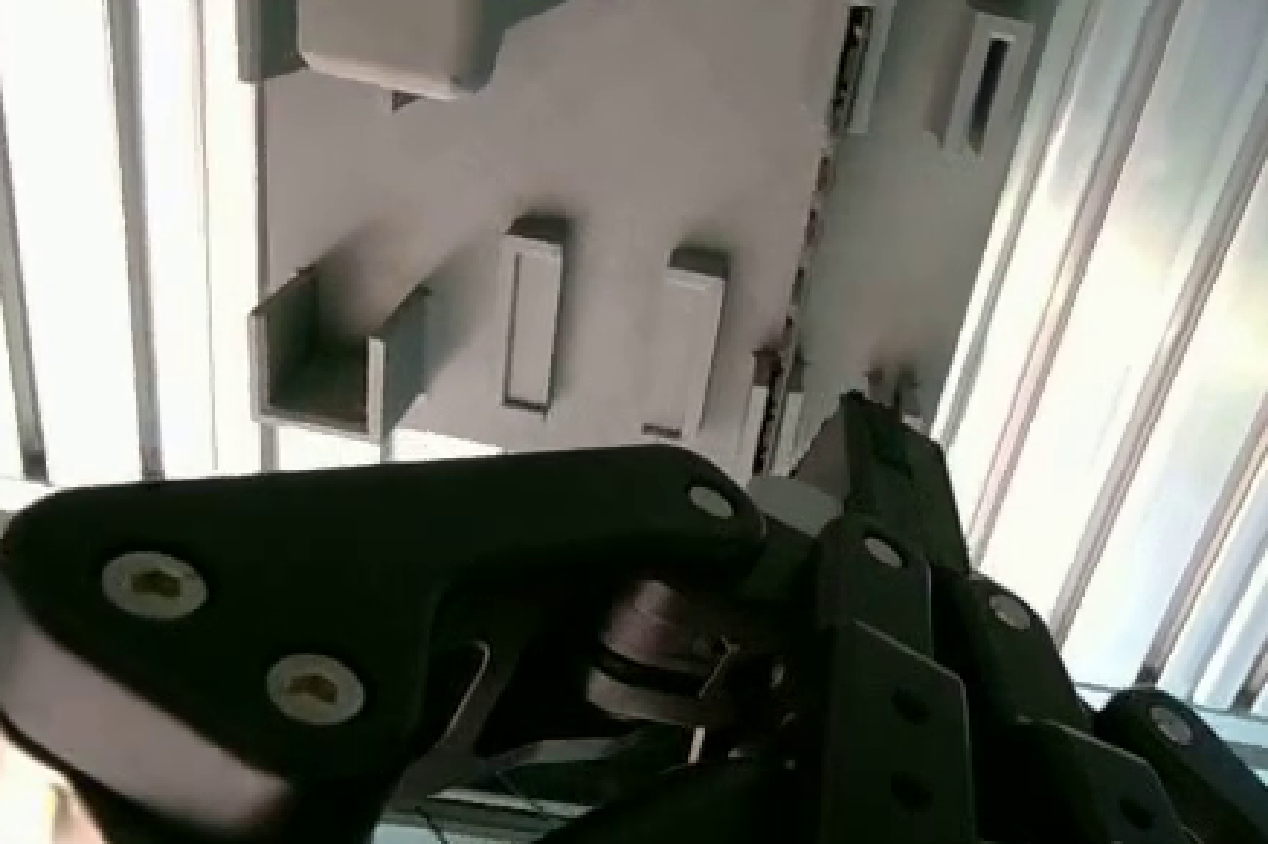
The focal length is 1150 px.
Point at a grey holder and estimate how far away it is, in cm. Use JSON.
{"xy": [323, 381], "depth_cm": 34.2}
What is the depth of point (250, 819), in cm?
7.0
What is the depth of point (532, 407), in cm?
35.2
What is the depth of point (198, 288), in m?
0.351
